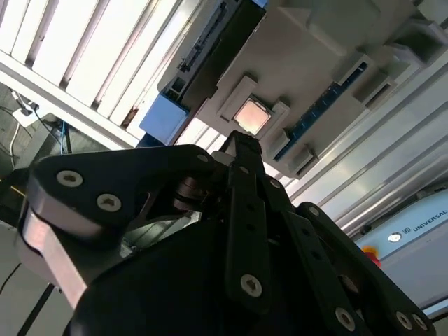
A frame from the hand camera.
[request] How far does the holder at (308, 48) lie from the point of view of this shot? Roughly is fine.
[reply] The holder at (308, 48) has a depth from the camera of 28 centimeters.
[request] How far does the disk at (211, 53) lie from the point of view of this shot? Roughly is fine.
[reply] The disk at (211, 53) has a depth from the camera of 15 centimeters.
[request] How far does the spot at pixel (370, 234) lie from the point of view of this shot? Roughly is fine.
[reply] The spot at pixel (370, 234) has a depth from the camera of 39 centimeters.
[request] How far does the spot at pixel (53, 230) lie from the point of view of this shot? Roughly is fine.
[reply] The spot at pixel (53, 230) has a depth from the camera of 7 centimeters.
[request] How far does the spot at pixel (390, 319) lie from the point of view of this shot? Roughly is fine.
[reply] The spot at pixel (390, 319) has a depth from the camera of 8 centimeters.
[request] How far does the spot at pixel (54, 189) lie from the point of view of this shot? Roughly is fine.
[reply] The spot at pixel (54, 189) has a depth from the camera of 7 centimeters.
